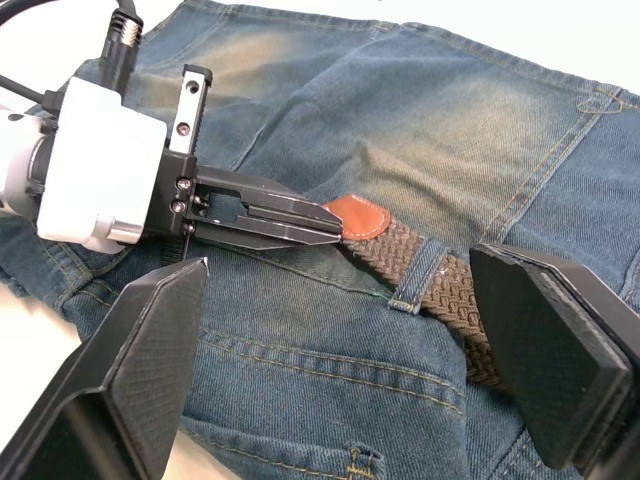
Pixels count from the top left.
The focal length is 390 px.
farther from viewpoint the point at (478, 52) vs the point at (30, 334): the point at (478, 52)
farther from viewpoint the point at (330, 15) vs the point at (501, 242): the point at (330, 15)
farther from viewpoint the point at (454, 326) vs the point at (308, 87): the point at (308, 87)
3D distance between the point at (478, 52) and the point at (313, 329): 256 mm
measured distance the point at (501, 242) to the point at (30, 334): 256 mm
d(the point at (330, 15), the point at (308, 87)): 136 mm
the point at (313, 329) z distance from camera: 184 mm
